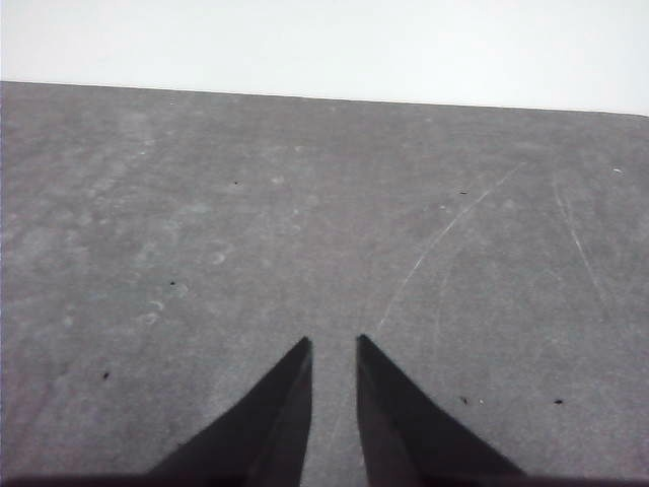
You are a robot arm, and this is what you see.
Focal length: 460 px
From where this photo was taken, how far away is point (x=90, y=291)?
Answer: 12.1 in.
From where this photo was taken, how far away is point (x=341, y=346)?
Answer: 11.1 in.
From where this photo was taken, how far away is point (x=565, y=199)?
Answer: 18.4 in.
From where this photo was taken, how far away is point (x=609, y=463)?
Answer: 9.0 in.
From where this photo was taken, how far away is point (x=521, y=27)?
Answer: 25.2 in.
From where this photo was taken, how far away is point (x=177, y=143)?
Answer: 20.6 in.
